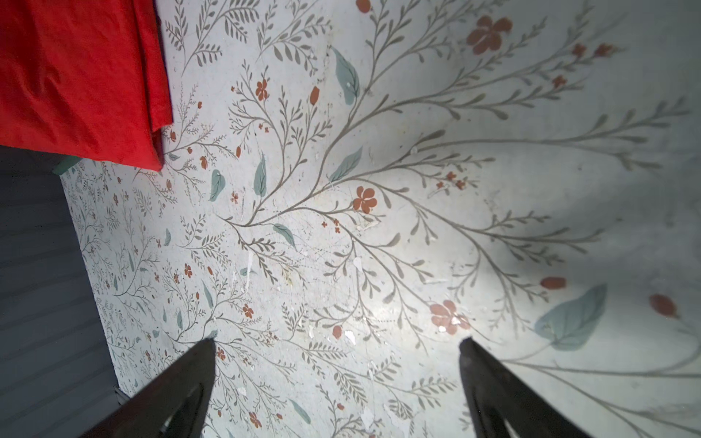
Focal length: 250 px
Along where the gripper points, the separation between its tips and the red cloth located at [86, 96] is 246 mm.
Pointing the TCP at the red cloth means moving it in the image up.
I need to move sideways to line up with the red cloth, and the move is 283 mm left.
